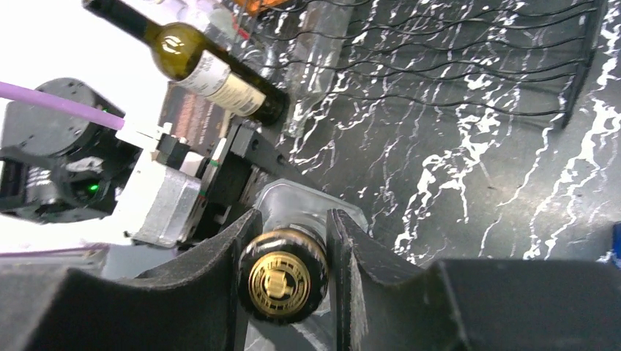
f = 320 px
Prompt: If a torch held at the camera lights two identical objects, which ends up lit more strongly, the bottle located at (195,62) or the gold emblem?
Response: the gold emblem

Prompt: Does moving the bottle located at (195,62) to the image centre require increasing its x-coordinate?
Response: yes

Prompt: Which of the bottle located at (195,62) or the gold emblem would a ball rolled straight from the camera at constant speed take longer to hit, if aimed at each in turn?
Response: the bottle

Prompt: Which half of a mirrored copy of this photo contains the bottle located at (195,62), left or right?
Response: right

